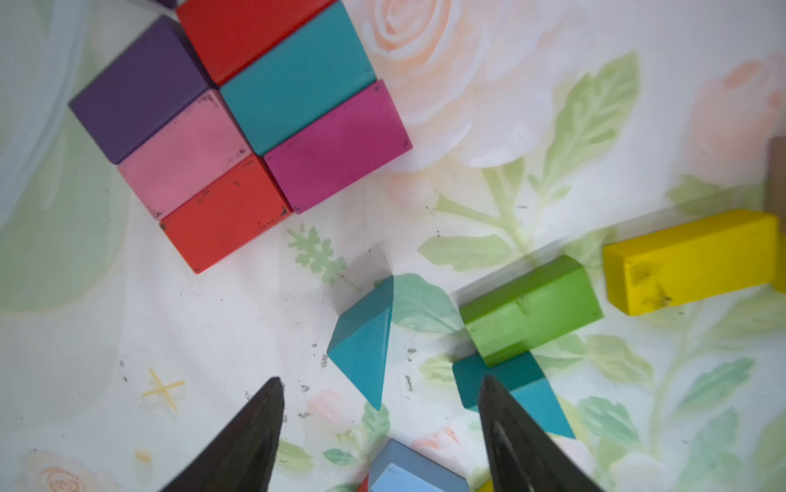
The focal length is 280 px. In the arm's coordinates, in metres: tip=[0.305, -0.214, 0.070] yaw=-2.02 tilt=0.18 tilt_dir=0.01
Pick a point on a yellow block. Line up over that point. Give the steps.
Yellow block: pixel (694, 259)
Spot straight below the gripper: (390, 335)
Offset right in the picture: about 0.132 m
Offset up in the picture: about 0.032 m
Picture right, in the arm's axes = (cos(yaw), sin(yaw)) = (cos(-2.02), sin(-2.02)) = (-0.434, -0.901)
Picture up, in the arm's axes = (-sin(yaw), cos(yaw)) = (0.901, -0.434)
Move = offset right * picture right + offset up * picture up = 0.132 * (-0.434, -0.901) + 0.032 * (0.901, -0.434) = (-0.028, -0.133) m
Target = tip + move = (0.305, -0.214) + (-0.028, -0.133) = (0.277, -0.347) m
Distance to move = sqrt((-0.028)^2 + (-0.133)^2) = 0.136 m
Lined up already (within 0.02 m)? 0.136 >= 0.02, so no
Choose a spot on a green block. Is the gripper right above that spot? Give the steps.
Green block: pixel (532, 310)
Spot straight below the gripper: (390, 335)
Offset right in the picture: about 0.067 m
Offset up in the picture: about 0.006 m
Picture right, in the arm's axes = (cos(yaw), sin(yaw)) = (cos(-2.02), sin(-2.02)) = (-0.434, -0.901)
Picture up, in the arm's axes = (-sin(yaw), cos(yaw)) = (0.901, -0.434)
Move = offset right * picture right + offset up * picture up = 0.067 * (-0.434, -0.901) + 0.006 * (0.901, -0.434) = (-0.024, -0.063) m
Target = tip + move = (0.305, -0.214) + (-0.024, -0.063) = (0.281, -0.277) m
Distance to move = sqrt((-0.024)^2 + (-0.063)^2) = 0.067 m
Lined up (within 0.02 m)? 0.067 >= 0.02, so no
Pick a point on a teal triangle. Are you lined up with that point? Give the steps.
Teal triangle: pixel (366, 344)
Spot straight below the gripper: (390, 335)
Offset right in the picture: about -0.011 m
Offset up in the picture: about -0.004 m
Picture right, in the arm's axes = (cos(yaw), sin(yaw)) = (cos(-2.02), sin(-2.02)) = (-0.434, -0.901)
Picture up, in the arm's axes = (-sin(yaw), cos(yaw)) = (0.901, -0.434)
Move = offset right * picture right + offset up * picture up = -0.011 * (-0.434, -0.901) + (-0.004) * (0.901, -0.434) = (0.001, 0.012) m
Target = tip + move = (0.305, -0.214) + (0.001, 0.012) = (0.306, -0.202) m
Distance to move = sqrt(0.001^2 + 0.012^2) = 0.012 m
Lined up (within 0.02 m)? 0.012 < 0.02, so yes
